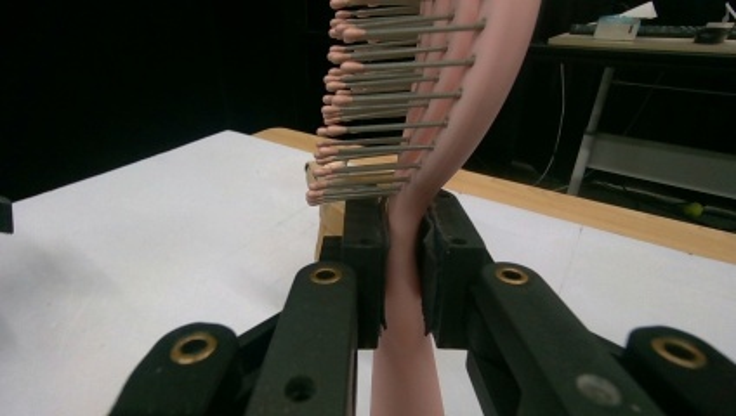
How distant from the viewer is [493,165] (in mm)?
1725

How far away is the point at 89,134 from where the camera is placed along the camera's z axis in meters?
1.034

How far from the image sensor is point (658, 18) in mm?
1200

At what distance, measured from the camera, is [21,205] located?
1.288 feet

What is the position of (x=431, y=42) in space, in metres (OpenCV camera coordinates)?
(0.014, -0.036, 0.082)

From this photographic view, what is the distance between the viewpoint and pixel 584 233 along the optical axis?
335 mm

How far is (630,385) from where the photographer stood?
1.84 inches

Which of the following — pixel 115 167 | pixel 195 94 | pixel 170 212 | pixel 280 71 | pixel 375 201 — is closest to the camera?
pixel 375 201

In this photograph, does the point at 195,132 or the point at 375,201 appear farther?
the point at 195,132

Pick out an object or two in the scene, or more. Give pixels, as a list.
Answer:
- bristles (382, 113)

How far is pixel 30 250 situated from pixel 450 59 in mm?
402

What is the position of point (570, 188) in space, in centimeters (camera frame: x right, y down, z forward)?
(82.3, -7.9, 152.6)

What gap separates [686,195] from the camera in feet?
5.436

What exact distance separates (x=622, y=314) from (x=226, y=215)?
0.337 m

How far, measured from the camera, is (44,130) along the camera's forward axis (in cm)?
95.4

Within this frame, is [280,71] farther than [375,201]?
Yes

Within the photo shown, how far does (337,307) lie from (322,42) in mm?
1447

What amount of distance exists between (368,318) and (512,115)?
1.636 m
